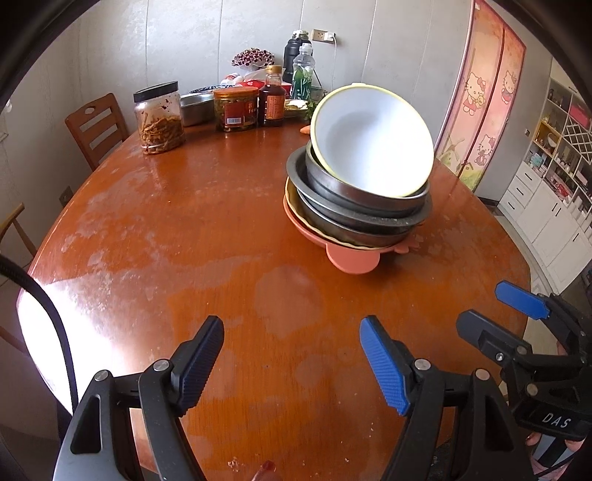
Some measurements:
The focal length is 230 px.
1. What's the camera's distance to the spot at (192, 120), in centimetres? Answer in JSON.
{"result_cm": 44.7}
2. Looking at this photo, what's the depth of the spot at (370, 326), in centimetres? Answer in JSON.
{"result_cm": 10.2}
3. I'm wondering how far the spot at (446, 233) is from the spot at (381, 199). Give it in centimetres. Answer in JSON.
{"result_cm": 19.4}
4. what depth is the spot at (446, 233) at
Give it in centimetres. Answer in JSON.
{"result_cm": 27.0}
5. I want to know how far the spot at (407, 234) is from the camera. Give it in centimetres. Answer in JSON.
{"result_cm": 19.7}
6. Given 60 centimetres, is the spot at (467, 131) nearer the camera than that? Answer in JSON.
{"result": false}
